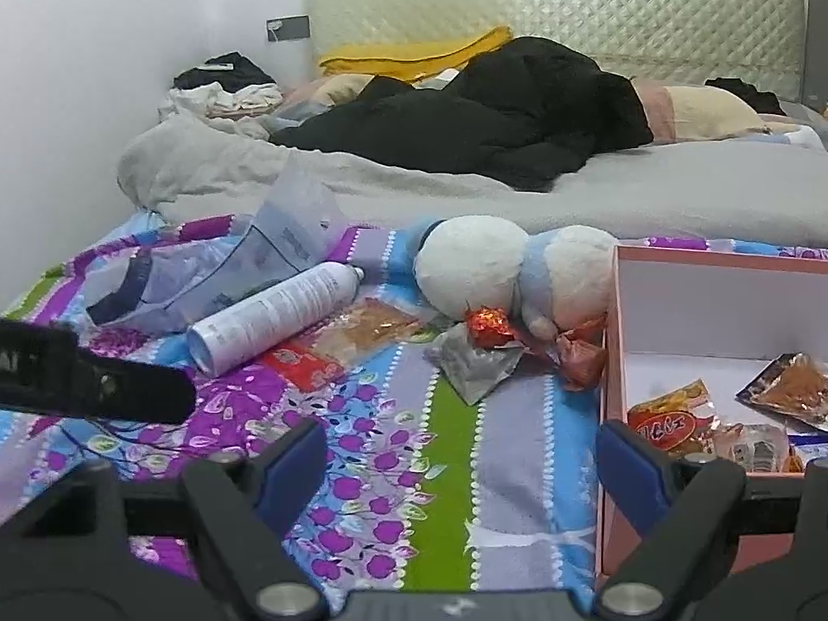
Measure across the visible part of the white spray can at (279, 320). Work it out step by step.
True size ≈ 5.6 cm
Edge pixels: (265, 290), (288, 337)
Size in the image = √((288 − 265)² + (337 − 290)²) = 52 px
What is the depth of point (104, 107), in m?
1.483
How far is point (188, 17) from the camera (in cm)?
185.9
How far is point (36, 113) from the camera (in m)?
1.196
